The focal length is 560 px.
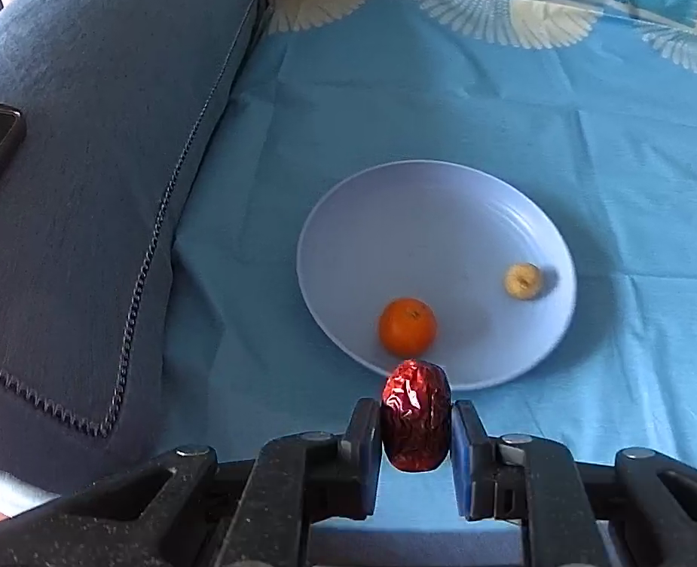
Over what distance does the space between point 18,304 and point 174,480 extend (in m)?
0.205

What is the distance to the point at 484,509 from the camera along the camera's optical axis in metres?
0.099

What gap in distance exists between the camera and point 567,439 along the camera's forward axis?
0.335 m

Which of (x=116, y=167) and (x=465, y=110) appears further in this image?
(x=465, y=110)

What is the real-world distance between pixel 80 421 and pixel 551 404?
288 millimetres

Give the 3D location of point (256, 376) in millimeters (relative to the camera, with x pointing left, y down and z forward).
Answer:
(59, 59, 351)

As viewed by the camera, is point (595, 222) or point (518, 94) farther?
point (518, 94)

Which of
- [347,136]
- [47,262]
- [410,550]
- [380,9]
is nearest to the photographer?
[47,262]

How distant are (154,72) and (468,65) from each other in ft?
1.103

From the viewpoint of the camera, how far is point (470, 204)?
43.3 cm

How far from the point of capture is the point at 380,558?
296 millimetres

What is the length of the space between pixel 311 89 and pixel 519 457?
495 mm

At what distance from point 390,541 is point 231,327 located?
171mm

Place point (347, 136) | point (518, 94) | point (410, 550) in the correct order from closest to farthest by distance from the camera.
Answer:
point (410, 550) < point (347, 136) < point (518, 94)

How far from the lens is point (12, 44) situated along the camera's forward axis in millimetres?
304

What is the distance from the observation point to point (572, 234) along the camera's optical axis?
43.6 centimetres

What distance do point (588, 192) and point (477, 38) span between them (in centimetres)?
24.9

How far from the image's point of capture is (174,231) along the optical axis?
40.8 centimetres

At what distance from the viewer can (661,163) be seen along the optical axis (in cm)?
49.0

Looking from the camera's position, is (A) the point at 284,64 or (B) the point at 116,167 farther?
(A) the point at 284,64

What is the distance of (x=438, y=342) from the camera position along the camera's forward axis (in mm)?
369

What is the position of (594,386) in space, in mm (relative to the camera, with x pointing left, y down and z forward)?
(-169, 72, 356)

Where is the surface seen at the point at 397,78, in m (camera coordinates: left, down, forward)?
(-0.047, -0.208, 0.544)
